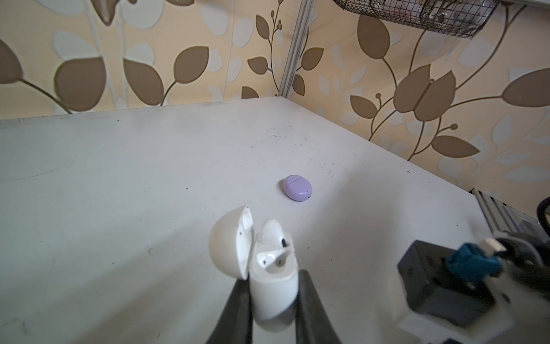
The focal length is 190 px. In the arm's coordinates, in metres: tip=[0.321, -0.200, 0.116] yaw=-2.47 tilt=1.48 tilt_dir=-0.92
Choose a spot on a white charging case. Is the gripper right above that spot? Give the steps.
White charging case: pixel (273, 290)
Spot straight below the gripper: (273, 282)
Gap right in the image ≈ -0.004 m
Gap up in the image ≈ -0.013 m
Image right, in the arm's axes = (cos(yaw), sin(yaw)) = (cos(-2.47), sin(-2.47)) = (-0.783, -0.622)
Image up, in the arm's axes = (-sin(yaw), cos(yaw)) = (0.622, -0.783)
Move = gap right × image right + gap up × image up = -0.004 × (-0.783, -0.622) + (-0.013) × (0.622, -0.783) = (-0.005, 0.013) m
Target = tip + move = (0.321, -0.200) + (-0.005, 0.013) = (0.316, -0.187) m
Distance to move = √((-0.005)² + 0.013²) = 0.014 m
Lined up (within 0.02 m)? 0.014 < 0.02, so yes
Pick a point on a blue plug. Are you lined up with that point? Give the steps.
Blue plug: pixel (464, 261)
Spot straight below the gripper: (273, 282)
Gap right in the image ≈ 0.111 m
Gap up in the image ≈ 0.015 m
Image right, in the arm's axes = (cos(yaw), sin(yaw)) = (cos(-2.47), sin(-2.47)) = (-0.783, -0.622)
Image up, in the arm's axes = (-sin(yaw), cos(yaw)) = (0.622, -0.783)
Move = gap right × image right + gap up × image up = 0.111 × (-0.783, -0.622) + 0.015 × (0.622, -0.783) = (-0.078, -0.081) m
Target = tip + move = (0.321, -0.200) + (-0.078, -0.081) = (0.243, -0.281) m
Distance to move = √((-0.078)² + (-0.081)²) = 0.112 m
Lined up (within 0.02 m)? 0.112 ≥ 0.02, so no
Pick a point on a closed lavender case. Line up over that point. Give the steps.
Closed lavender case: pixel (298, 188)
Spot straight below the gripper: (273, 282)
Gap right in the image ≈ 0.060 m
Gap up in the image ≈ 0.195 m
Image right, in the arm's axes = (cos(yaw), sin(yaw)) = (cos(-2.47), sin(-2.47)) = (-0.783, -0.622)
Image up, in the arm's axes = (-sin(yaw), cos(yaw)) = (0.622, -0.783)
Move = gap right × image right + gap up × image up = 0.060 × (-0.783, -0.622) + 0.195 × (0.622, -0.783) = (0.074, -0.190) m
Target = tip + move = (0.321, -0.200) + (0.074, -0.190) = (0.395, -0.390) m
Distance to move = √(0.074² + (-0.190)²) = 0.204 m
Lined up to begin with (within 0.02 m)? 0.204 ≥ 0.02, so no
